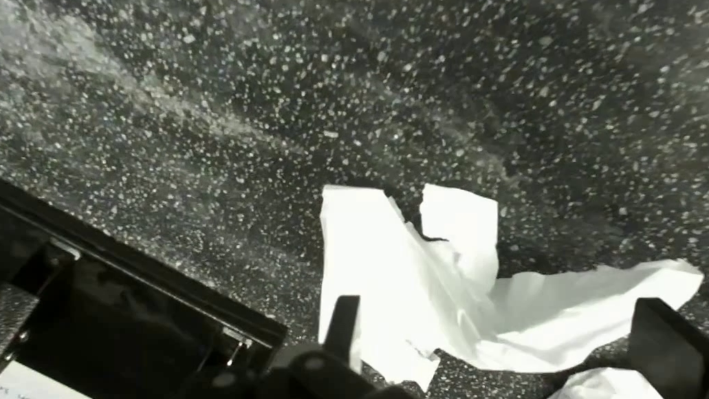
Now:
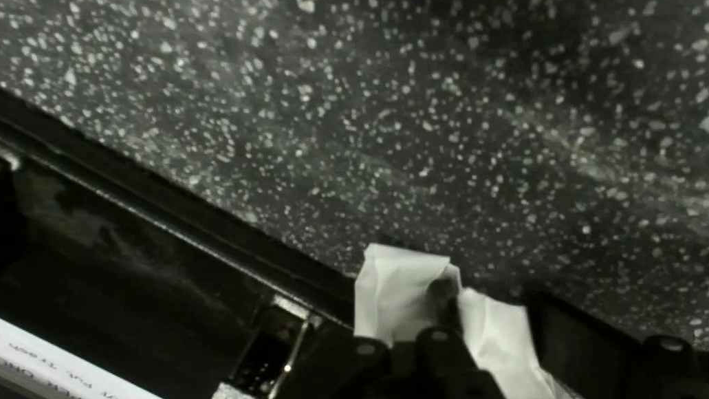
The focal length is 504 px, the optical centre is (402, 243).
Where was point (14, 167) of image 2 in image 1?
[76, 258]
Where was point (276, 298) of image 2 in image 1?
[224, 329]
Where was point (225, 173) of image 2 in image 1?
[197, 258]
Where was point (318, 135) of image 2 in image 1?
[248, 237]
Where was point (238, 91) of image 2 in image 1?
[206, 216]
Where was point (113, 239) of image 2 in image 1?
[127, 299]
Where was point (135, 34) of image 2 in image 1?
[154, 190]
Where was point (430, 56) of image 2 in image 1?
[298, 201]
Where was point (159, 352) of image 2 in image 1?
[145, 379]
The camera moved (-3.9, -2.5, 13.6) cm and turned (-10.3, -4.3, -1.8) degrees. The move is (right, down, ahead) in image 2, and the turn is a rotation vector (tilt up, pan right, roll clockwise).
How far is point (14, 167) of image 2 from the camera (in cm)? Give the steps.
In image 1: (76, 258)
Lens distortion: small
With the camera's turn undone = (76, 258) rotated by (10.3, 4.3, 1.8) degrees = (125, 159)
Disparity in x = 125 - 14 = 111 px
Pixels from centre = 125 - 402 = -277 px
Depth = (focal length · move right - pixels from centre · move ahead) / disparity = (504 · (-3.9) - (-277) · 13.6) / 111 = (-1965.6 - (-3767.2)) / 111 = 1801.6 / 111 = 16.2 cm
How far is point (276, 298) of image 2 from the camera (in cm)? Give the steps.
In image 1: (224, 329)
Lens distortion: small
With the camera's turn undone = (224, 329) rotated by (10.3, 4.3, 1.8) degrees = (267, 232)
Disparity in y = 232 - 298 = -66 px
Pixels from centre = 232 - 243 = -11 px
Depth = (focal length · move down - pixels from centre · move ahead) / disparity = (504 · (-2.5) - (-11) · 13.6) / (-66) = (-1260 - (-149.6)) / (-66) = -1110.4 / (-66) = 16.8 cm
